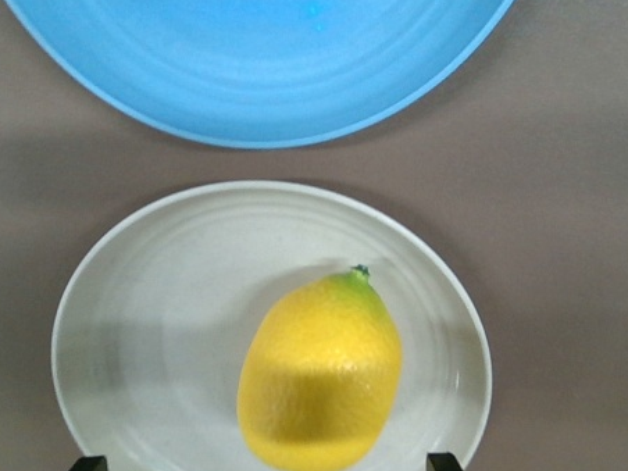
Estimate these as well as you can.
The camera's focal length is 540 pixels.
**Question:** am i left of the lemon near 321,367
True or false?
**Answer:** true

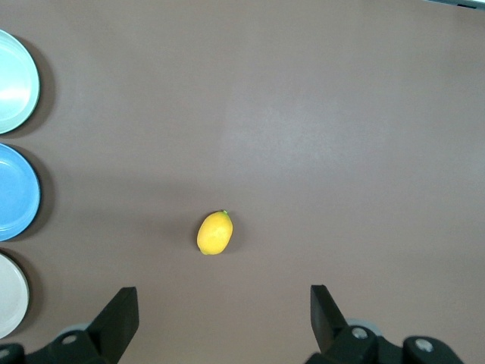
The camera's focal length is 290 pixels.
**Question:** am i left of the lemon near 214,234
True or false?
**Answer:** false

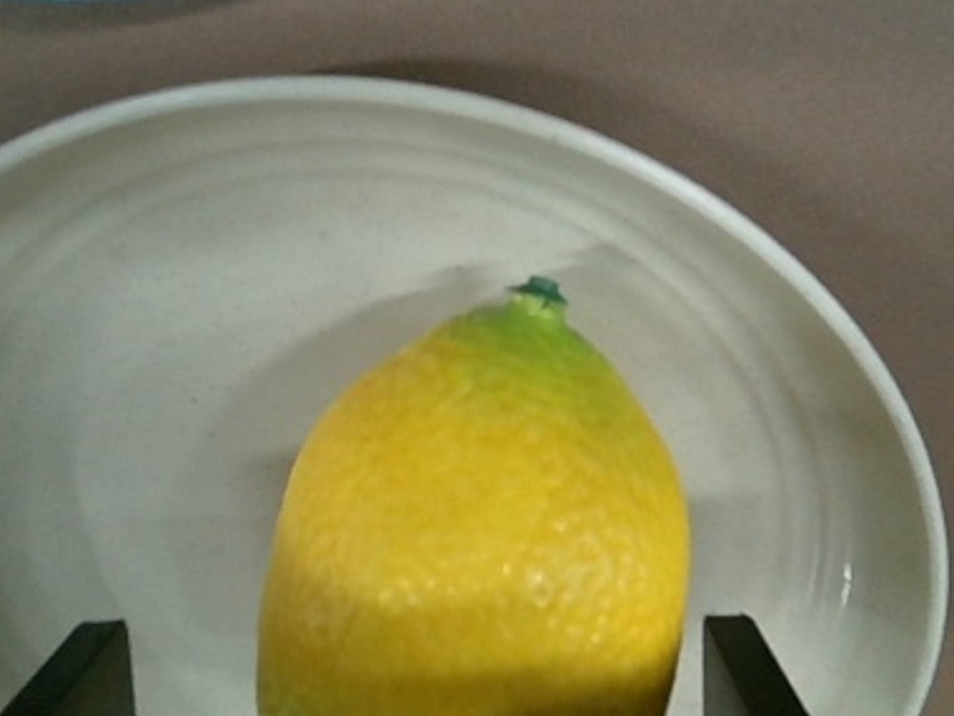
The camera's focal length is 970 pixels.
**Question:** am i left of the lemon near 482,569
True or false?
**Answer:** true

